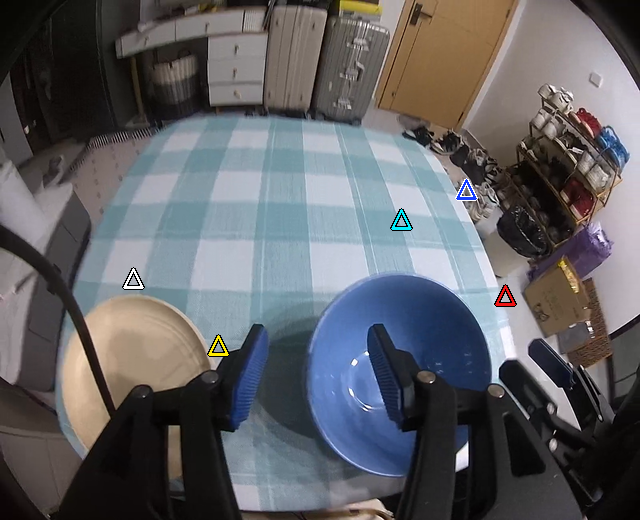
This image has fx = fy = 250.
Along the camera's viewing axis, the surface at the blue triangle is 1.086 metres out.
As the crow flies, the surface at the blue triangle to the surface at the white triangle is 1.385 metres.
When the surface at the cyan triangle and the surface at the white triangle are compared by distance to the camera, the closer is the surface at the white triangle.
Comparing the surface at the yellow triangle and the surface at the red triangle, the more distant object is the surface at the red triangle.
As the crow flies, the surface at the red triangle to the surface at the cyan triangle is 0.991 metres.
